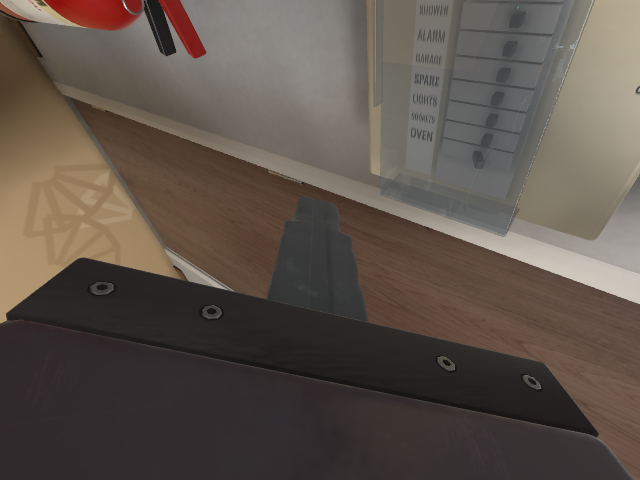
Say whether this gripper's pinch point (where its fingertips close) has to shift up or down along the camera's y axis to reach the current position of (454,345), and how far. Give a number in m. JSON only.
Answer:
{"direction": "down", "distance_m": 0.036}

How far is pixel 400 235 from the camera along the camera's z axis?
0.601m

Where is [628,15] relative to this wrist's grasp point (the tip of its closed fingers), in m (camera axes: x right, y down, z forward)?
(0.193, -0.127, 0.023)

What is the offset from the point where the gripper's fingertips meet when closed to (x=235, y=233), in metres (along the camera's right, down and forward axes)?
(-0.262, -0.009, 0.882)

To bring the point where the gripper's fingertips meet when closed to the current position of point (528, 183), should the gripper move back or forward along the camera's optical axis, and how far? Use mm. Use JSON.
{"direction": "forward", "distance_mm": 126}

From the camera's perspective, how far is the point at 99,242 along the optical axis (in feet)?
4.883

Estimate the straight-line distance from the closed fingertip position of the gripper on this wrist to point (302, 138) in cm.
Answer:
41.9

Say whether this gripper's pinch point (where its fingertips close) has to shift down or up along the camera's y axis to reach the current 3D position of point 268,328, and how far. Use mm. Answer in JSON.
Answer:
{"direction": "down", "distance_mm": 29}

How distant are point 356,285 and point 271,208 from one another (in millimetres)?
729

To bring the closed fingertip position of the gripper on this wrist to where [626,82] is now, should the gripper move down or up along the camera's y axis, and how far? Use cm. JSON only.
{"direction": "up", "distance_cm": 9.5}

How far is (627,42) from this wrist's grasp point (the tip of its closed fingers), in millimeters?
232

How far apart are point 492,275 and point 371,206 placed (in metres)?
0.219

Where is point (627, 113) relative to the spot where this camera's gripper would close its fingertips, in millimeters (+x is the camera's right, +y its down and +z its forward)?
(219, -77, 53)

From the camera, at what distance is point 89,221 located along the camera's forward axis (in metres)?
1.423

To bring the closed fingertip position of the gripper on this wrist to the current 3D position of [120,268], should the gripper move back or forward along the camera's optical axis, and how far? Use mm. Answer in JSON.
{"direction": "back", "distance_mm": 114}

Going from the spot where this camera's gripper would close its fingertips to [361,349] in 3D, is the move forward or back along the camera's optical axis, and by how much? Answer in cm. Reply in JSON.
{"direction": "back", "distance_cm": 11.6}

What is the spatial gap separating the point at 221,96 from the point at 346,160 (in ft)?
0.929

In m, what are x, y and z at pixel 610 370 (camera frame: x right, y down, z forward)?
(0.432, 0.194, 0.506)

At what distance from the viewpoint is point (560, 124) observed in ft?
0.875

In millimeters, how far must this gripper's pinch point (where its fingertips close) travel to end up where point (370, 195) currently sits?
389
